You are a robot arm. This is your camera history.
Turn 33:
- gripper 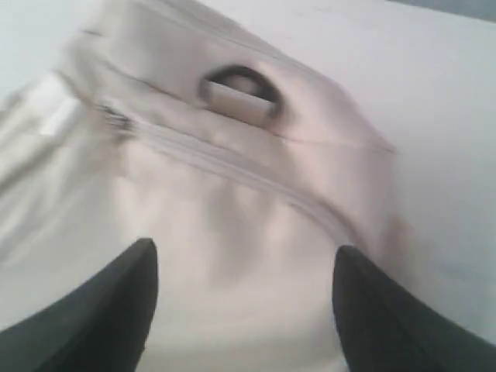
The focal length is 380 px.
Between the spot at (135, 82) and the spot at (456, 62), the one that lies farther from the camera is the spot at (456, 62).
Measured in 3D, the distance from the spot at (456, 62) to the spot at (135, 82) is 0.309 meters.
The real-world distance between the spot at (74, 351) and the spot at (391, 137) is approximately 0.342 meters.
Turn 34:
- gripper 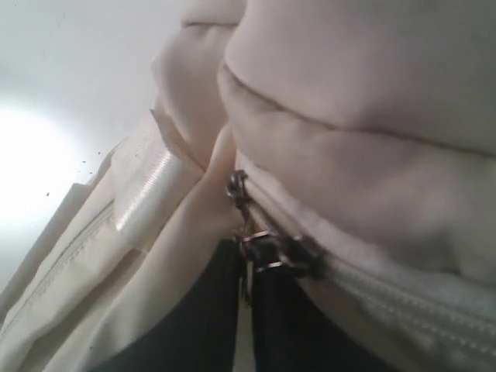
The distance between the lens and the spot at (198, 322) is 0.073 meters.
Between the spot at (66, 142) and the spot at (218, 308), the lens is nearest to the spot at (218, 308).
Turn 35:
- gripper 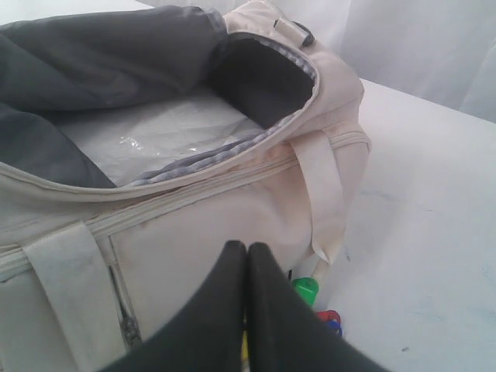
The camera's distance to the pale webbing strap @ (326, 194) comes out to 0.358 meters.
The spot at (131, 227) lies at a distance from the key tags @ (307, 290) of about 0.183 meters.
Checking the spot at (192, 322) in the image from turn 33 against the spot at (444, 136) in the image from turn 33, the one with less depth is the spot at (192, 322) in the image from turn 33.
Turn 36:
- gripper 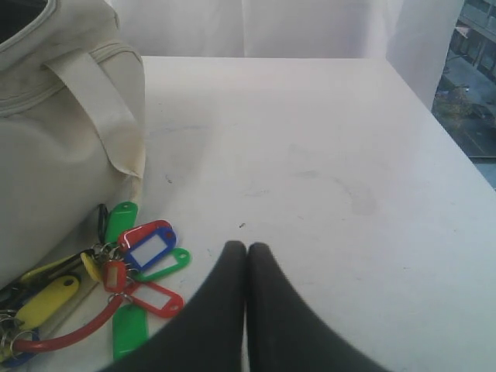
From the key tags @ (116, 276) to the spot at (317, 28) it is 0.649 meters.
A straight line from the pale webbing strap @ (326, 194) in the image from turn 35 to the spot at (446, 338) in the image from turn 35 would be 0.184 meters long.
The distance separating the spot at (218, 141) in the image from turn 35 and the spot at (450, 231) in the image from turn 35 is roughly 0.298 meters.
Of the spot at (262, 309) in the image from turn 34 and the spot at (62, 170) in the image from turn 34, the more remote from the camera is the spot at (62, 170) in the image from turn 34.
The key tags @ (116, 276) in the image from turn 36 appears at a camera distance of 0.279 meters.
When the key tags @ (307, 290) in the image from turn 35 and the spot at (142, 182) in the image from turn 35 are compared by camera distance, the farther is the key tags @ (307, 290) in the image from turn 35.
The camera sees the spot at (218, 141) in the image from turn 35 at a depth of 0.438 meters.
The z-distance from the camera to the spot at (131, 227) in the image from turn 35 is 0.296 meters.
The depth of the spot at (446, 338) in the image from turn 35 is 0.373 meters.
